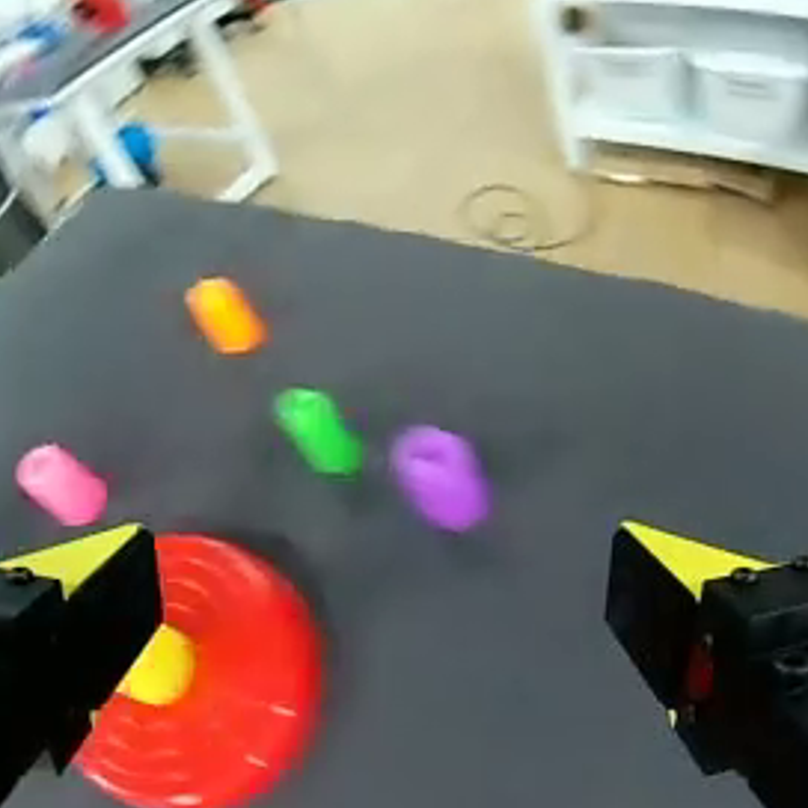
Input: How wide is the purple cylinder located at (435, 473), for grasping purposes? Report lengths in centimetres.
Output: The purple cylinder located at (435, 473) has a width of 4.4 cm.
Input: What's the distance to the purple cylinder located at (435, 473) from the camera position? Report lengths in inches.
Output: The distance from the camera to the purple cylinder located at (435, 473) is 12.3 in.
